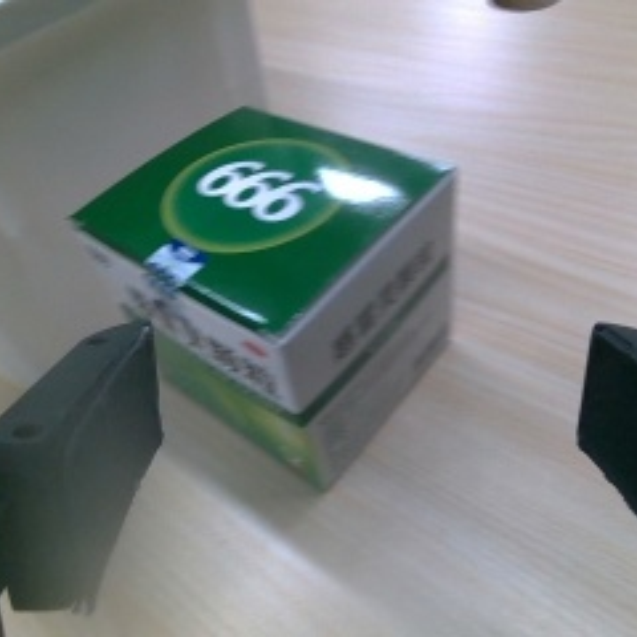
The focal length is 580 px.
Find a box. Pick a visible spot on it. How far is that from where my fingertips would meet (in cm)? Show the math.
Where the fingertips would meet: at (363, 351), depth ≈ 11.2 cm
Box: at (269, 240), depth ≈ 14.8 cm
Ahead = object depth − fingertip depth = 14.8 − 11.2 = 3.6 cm
Right of the fingertips ≈ -2.1 cm
Down from the fingertips ≈ -2.6 cm
Total distance = √(ahead² + right² + down²) = √(3.6² + (-2.1)² + (-2.6)²) = 4.9 cm
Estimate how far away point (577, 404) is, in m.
0.187
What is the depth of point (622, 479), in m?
0.089
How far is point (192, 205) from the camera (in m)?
0.163
